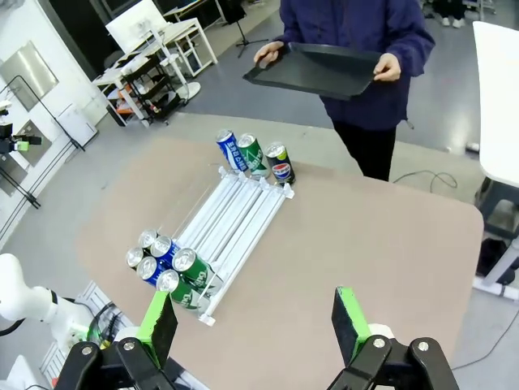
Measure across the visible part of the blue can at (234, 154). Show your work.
Real size ≈ 13.1 cm
Edge pixels: (221, 131), (244, 171)
Size in the image = √((244 − 221)² + (171 − 131)²) = 46 px
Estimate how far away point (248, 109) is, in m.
2.595
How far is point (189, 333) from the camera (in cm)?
60.7
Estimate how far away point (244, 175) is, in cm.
80.6
